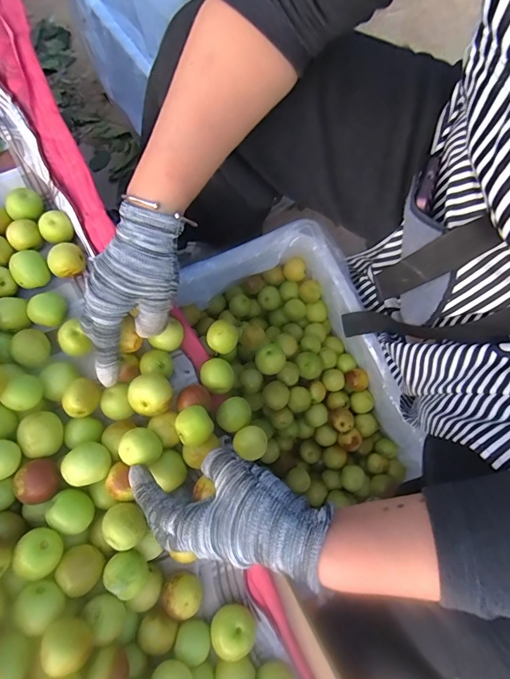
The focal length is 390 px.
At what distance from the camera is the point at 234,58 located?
0.906 feet

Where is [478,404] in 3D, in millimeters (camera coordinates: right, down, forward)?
(195, 57, 343)

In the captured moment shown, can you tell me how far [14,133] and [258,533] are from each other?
17.32 inches

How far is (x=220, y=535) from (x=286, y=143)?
34.0cm

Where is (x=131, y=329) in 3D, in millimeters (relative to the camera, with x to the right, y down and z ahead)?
(-107, -8, 338)

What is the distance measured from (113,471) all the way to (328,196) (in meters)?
0.340

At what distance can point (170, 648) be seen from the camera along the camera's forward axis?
31.3 centimetres

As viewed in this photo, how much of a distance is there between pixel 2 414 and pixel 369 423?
0.449m

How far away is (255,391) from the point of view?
53.5 cm

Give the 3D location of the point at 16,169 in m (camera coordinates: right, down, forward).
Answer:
(-0.244, -0.174, 0.401)

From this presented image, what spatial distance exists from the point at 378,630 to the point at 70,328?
367 mm

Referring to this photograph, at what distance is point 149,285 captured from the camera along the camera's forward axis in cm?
29.7

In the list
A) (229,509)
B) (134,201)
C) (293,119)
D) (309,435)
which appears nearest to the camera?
(229,509)

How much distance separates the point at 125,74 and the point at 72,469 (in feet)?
1.956

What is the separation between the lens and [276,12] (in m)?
0.274

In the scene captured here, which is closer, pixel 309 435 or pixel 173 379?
pixel 173 379

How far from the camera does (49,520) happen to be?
0.996ft

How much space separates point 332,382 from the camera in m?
0.562

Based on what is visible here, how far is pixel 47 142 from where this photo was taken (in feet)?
1.242

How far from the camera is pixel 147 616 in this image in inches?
12.73

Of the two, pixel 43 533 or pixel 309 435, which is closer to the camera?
pixel 43 533

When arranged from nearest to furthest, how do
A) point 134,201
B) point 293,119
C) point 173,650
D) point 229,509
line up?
point 229,509
point 134,201
point 173,650
point 293,119
